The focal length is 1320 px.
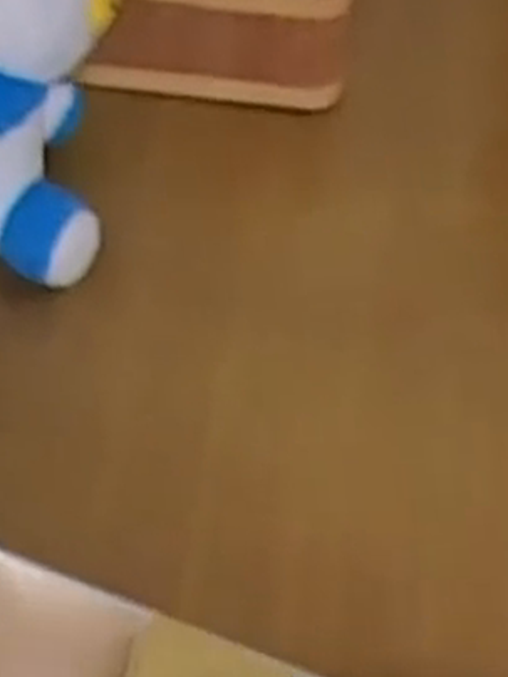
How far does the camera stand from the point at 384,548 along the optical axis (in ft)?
2.267

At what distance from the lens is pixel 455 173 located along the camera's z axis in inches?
34.11

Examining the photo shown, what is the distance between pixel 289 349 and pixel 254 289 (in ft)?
0.154

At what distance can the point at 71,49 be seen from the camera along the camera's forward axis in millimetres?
739

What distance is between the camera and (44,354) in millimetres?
747

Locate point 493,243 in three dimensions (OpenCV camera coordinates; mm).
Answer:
(149, -59, 831)

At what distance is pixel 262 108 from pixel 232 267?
13.6 cm

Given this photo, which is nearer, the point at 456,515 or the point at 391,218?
the point at 456,515

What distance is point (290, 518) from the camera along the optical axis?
702mm

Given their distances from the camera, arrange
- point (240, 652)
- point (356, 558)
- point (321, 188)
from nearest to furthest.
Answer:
1. point (240, 652)
2. point (356, 558)
3. point (321, 188)

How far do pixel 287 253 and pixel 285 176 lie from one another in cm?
5.8

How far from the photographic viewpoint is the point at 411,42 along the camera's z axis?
0.917 meters

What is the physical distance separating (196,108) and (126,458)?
28.2 centimetres

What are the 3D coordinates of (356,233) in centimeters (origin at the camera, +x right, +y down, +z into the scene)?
(6.4, -6.5, 83.5)

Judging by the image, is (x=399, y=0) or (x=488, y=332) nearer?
(x=488, y=332)

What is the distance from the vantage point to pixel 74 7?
2.388 ft

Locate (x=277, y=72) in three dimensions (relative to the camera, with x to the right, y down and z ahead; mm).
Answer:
(15, -172, 864)

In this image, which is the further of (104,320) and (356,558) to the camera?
(104,320)

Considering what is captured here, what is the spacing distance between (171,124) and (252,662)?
0.428 metres

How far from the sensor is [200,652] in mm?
540

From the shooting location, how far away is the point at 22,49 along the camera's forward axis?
0.725 meters

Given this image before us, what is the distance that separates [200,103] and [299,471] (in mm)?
289

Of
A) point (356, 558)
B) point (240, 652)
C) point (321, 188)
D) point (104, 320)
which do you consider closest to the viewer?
point (240, 652)
